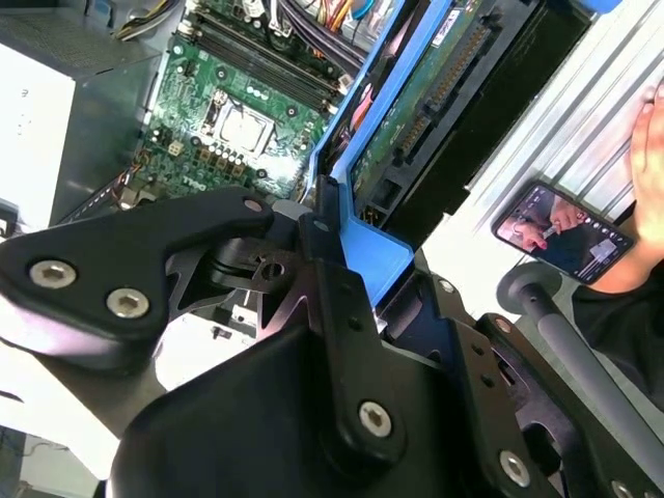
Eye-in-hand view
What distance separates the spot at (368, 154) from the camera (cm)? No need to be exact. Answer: Around 15 cm.
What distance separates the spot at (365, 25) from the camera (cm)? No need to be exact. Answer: Around 34 cm.
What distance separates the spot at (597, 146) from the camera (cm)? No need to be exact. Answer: Around 43 cm.
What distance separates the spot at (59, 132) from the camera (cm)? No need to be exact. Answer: Around 28 cm.
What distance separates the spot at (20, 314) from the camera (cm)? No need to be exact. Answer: Around 6 cm.
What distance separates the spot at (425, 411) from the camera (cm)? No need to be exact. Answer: Around 8 cm.
